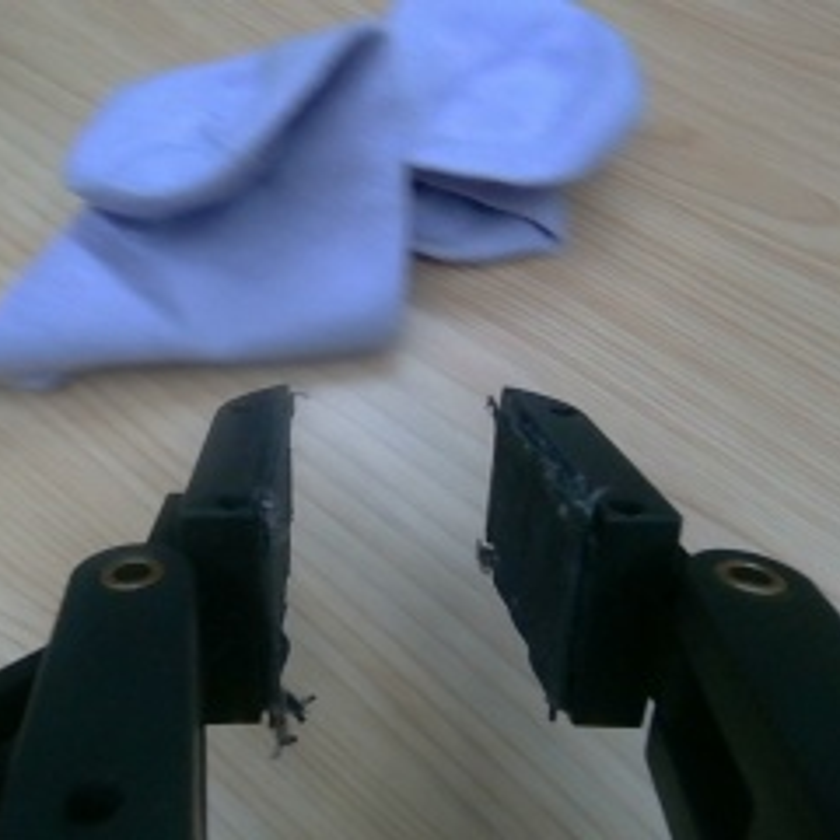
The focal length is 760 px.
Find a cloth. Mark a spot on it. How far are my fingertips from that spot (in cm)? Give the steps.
Where the fingertips would meet: at (377, 463), depth ≈ 11.2 cm
Cloth: at (348, 148), depth ≈ 18.1 cm
Ahead = object depth - fingertip depth = 18.1 - 11.2 = 6.9 cm
Right of the fingertips ≈ -0.1 cm
Down from the fingertips ≈ -7.1 cm
Distance = √(ahead² + right² + down²) = √(6.9² + (-0.1)² + (-7.1)²) = 9.9 cm
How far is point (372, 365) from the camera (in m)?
0.179
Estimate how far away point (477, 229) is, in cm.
18.8
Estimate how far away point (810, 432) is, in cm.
16.9
